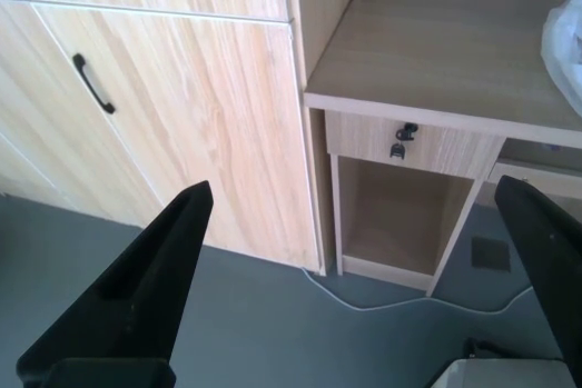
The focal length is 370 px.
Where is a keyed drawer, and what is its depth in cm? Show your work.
Position in the image: (445, 150)
Edge pixels: (328, 131), (494, 159)
Apparent span = √((494 - 328)² + (159 - 131)²) = 168 px
True span ≈ 28.5 cm
Depth = focal length × true span / apparent span = 370 × 28.5 / 168 = 62.8 cm
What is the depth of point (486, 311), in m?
1.09
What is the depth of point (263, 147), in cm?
71.3
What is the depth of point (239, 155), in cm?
75.0
